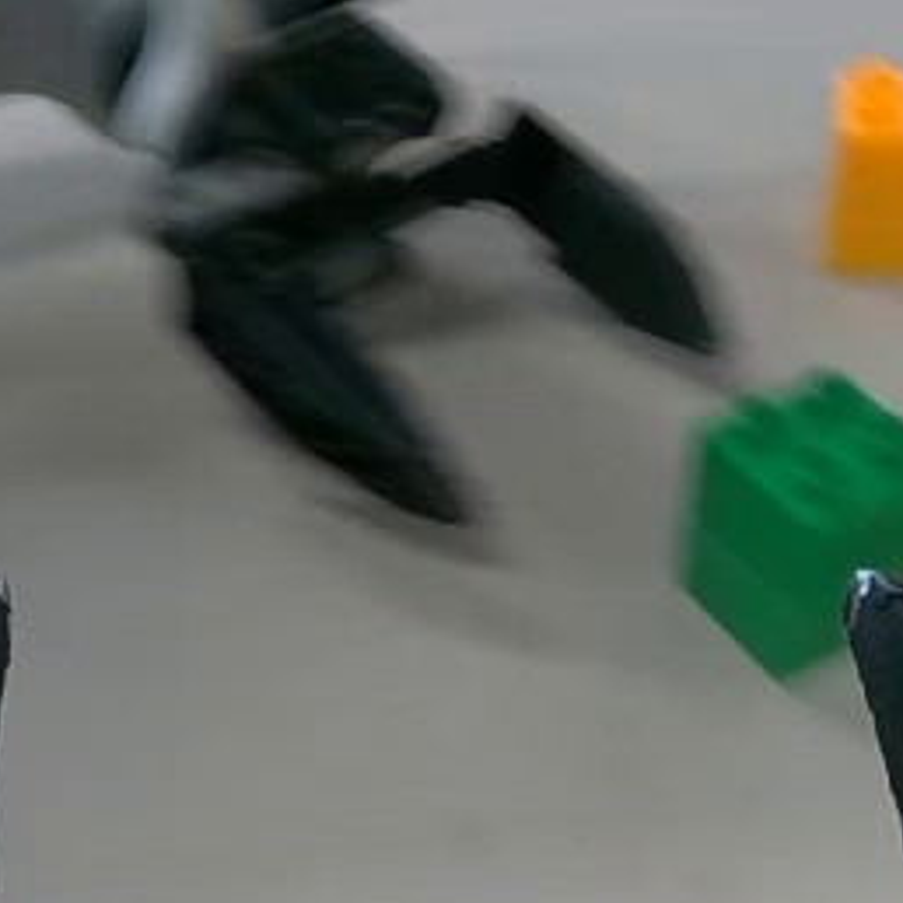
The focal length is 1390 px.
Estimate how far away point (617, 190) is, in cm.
30.1
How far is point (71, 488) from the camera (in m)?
0.288
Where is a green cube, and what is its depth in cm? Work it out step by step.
Position in the image: (817, 488)
Edge pixels: (705, 607), (895, 416)
Size in the image = √((895 - 705)² + (607 - 416)²) = 269 px
True size ≈ 4.4 cm
Depth = focal length · true size / size in the image = 1390 · 4.4 / 269 = 22.7 cm
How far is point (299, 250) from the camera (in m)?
0.296
